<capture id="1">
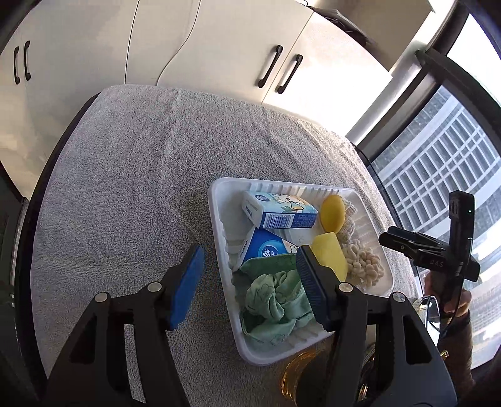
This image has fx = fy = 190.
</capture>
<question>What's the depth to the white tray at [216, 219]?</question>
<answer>7.1 in</answer>
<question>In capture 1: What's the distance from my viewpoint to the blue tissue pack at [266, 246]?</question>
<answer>7.4 in</answer>
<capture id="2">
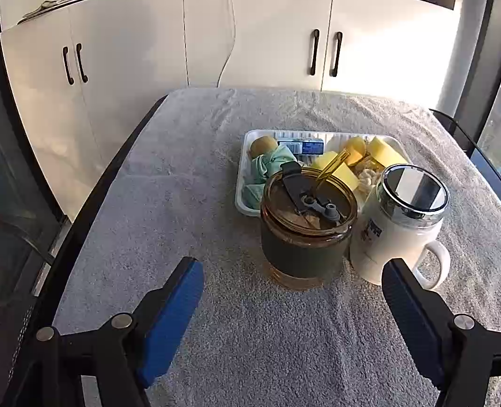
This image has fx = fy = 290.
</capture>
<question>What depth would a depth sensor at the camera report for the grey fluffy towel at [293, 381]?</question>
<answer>9.2 in</answer>
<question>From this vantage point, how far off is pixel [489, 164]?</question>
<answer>18.7 in</answer>
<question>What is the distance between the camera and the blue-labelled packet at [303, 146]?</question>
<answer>17.0 in</answer>
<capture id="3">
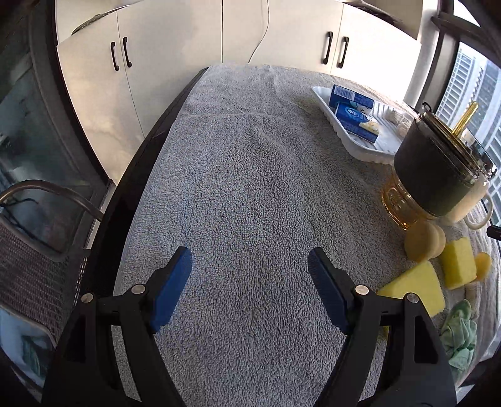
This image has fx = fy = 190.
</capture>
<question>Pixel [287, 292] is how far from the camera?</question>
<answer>4.9 in</answer>
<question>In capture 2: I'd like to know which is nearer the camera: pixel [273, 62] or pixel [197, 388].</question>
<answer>Pixel [197, 388]</answer>
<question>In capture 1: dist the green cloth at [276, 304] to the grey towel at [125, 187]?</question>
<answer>7.7 in</answer>
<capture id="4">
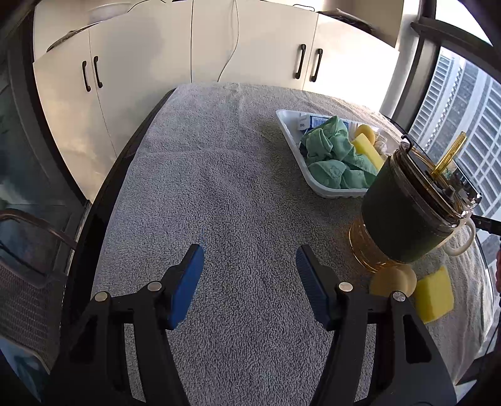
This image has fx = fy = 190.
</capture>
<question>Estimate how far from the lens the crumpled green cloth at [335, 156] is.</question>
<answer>7.9 in</answer>
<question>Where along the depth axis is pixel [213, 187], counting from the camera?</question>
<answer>8.2 in</answer>
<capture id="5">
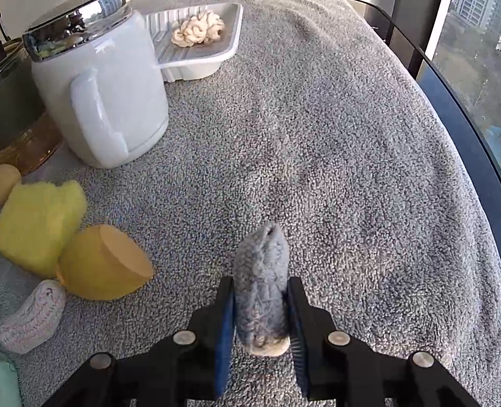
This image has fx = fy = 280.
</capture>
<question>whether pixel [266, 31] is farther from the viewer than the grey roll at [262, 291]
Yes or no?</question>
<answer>Yes</answer>
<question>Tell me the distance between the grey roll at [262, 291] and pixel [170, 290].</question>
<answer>2.5 in</answer>
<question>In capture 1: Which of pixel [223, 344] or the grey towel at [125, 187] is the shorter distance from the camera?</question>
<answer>Pixel [223, 344]</answer>
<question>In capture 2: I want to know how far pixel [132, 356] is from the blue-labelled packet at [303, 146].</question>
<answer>15.9 in</answer>
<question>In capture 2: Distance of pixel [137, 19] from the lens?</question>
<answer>25.1 in</answer>
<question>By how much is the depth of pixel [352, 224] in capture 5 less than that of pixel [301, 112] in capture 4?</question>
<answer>5.9 in</answer>
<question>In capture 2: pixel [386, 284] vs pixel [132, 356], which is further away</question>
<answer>Pixel [386, 284]</answer>
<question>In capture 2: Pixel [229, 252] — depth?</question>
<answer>13.6 in</answer>
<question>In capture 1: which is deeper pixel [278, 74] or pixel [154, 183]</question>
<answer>Pixel [278, 74]</answer>
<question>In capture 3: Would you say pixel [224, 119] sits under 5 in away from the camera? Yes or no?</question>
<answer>No</answer>
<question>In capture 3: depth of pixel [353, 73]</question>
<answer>20.3 in</answer>
